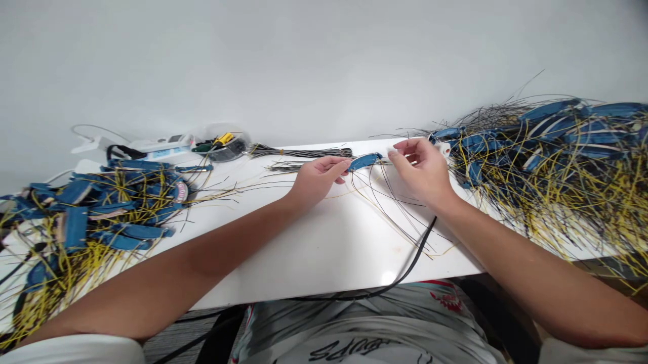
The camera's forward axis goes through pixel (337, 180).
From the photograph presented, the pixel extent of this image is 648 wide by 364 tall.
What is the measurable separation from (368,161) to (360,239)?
0.607ft

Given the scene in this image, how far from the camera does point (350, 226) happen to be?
275 millimetres

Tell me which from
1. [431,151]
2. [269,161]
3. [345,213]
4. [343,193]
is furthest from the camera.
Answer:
[269,161]

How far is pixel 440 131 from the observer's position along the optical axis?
41.3 cm

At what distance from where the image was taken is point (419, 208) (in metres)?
0.295

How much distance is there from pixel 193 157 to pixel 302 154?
248 mm

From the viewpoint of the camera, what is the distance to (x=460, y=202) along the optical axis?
22.8cm

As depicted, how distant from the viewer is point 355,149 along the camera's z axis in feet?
1.331

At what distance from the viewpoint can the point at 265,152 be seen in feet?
1.241

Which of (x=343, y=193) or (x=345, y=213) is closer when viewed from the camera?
(x=345, y=213)

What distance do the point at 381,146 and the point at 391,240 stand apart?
0.294 m

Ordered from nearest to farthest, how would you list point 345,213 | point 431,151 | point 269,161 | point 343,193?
point 431,151 < point 345,213 < point 343,193 < point 269,161

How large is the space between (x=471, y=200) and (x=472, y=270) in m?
0.160

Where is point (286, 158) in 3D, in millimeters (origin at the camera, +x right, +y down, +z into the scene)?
(-123, -69, 383)

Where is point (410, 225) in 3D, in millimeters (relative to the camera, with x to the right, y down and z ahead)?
(127, 104, 277)

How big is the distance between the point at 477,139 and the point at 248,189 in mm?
529

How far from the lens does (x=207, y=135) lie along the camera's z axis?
16.58 inches

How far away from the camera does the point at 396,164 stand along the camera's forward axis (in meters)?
0.257

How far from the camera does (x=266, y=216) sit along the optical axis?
0.238m

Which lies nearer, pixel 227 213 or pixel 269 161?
pixel 227 213

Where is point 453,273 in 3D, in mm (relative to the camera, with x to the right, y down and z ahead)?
(170, 181, 233)

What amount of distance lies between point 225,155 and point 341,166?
0.920ft
